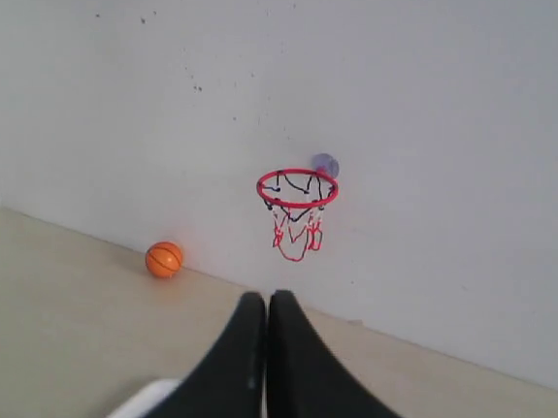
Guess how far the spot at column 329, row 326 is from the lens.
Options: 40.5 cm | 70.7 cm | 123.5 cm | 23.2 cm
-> 70.7 cm
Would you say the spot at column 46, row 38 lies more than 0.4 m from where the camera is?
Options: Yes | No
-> Yes
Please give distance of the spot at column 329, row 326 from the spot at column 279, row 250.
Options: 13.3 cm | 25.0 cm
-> 13.3 cm
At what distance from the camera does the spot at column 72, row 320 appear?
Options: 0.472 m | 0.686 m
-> 0.686 m
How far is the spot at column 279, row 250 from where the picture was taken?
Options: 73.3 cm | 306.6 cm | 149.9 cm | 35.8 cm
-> 73.3 cm
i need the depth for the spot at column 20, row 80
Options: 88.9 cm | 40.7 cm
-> 88.9 cm
